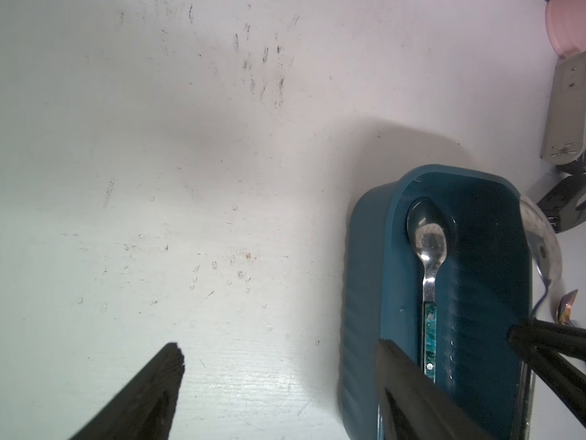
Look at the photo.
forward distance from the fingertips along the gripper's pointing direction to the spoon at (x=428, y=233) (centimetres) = 15.2
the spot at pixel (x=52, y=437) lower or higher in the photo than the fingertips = lower
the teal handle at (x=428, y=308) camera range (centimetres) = 25.3
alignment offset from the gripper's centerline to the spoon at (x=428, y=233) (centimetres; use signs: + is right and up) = (14.4, -4.6)
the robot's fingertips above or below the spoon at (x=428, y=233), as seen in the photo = below
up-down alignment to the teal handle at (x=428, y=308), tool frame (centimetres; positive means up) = -10.8
